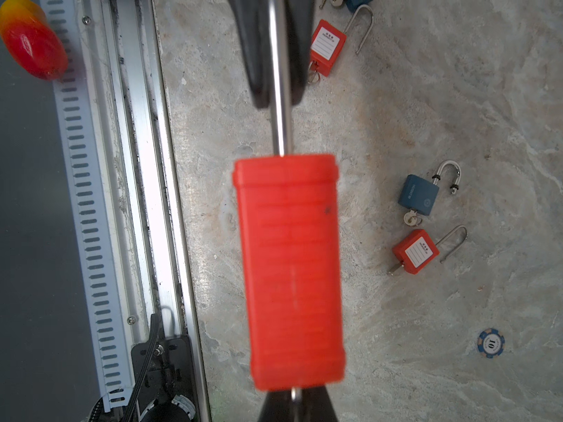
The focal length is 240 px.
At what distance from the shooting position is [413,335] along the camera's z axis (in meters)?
0.323

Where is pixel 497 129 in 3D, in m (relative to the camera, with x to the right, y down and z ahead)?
(0.311, -0.108, 0.336)

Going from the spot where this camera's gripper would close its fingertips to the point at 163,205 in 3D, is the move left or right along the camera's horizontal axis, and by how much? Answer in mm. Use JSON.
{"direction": "left", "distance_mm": 157}

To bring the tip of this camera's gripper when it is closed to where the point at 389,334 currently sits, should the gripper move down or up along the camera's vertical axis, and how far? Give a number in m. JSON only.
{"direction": "down", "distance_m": 0.109}

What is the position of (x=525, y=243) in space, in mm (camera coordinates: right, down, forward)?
(360, 44, 332)

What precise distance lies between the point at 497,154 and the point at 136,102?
0.500 meters

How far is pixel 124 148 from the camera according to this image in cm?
32.0

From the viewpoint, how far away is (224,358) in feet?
1.034

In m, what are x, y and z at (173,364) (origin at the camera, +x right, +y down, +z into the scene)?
(-0.139, 0.187, 0.302)

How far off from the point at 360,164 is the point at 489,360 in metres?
0.332

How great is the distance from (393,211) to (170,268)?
12.29 inches

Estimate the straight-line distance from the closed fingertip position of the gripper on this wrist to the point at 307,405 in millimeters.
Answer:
31

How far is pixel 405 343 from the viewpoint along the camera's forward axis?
32.2 centimetres

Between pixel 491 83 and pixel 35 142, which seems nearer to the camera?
pixel 35 142

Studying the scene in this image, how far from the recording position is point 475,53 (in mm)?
339

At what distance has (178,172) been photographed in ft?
1.060

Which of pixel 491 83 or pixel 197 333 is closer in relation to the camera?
pixel 197 333

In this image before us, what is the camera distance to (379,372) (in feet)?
1.049

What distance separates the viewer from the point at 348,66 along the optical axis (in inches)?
13.13

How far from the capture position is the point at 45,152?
1.032 feet

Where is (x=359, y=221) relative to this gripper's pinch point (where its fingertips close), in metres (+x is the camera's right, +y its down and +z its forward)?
(0.107, -0.041, 0.236)

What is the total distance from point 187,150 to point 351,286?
28.1 cm

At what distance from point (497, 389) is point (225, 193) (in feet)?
1.572

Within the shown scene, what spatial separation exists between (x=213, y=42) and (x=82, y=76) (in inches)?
6.53
